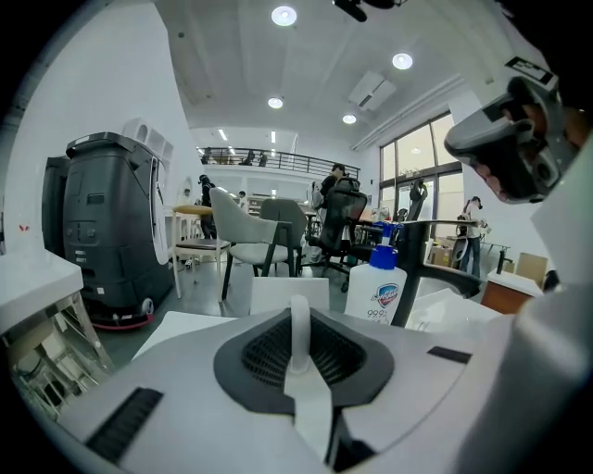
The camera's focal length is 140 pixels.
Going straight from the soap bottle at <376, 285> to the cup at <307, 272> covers 163cm.
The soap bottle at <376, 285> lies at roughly 14cm from the camera.
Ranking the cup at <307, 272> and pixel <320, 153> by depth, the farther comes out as pixel <320, 153>.
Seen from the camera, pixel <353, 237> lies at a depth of 147cm.
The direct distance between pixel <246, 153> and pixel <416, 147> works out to 649cm.
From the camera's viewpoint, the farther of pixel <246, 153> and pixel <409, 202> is pixel <246, 153>.
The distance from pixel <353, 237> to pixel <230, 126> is 673cm.
